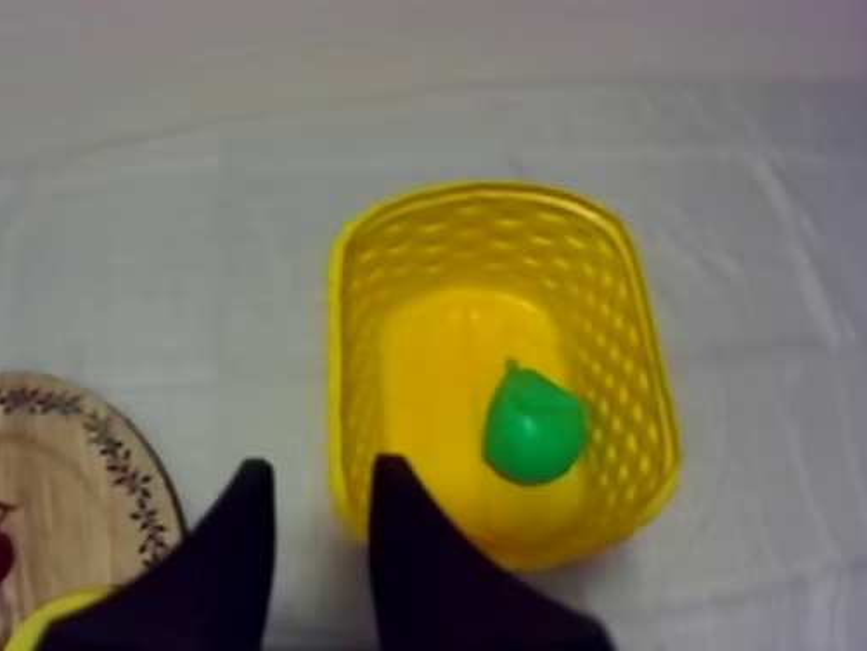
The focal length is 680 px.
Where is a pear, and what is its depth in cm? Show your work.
Location: (537, 425)
Edges: (514, 480), (555, 385)
Apparent size = √((555 - 514)² + (480 - 385)²) = 103 px
True size ≈ 6.4 cm
Distance from the camera = focal length · true size / apparent size = 680 · 6.4 / 103 = 42.3 cm
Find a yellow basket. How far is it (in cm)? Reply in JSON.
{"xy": [620, 303], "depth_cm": 38.4}
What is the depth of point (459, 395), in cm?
44.6
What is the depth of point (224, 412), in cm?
45.8
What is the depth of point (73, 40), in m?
0.486
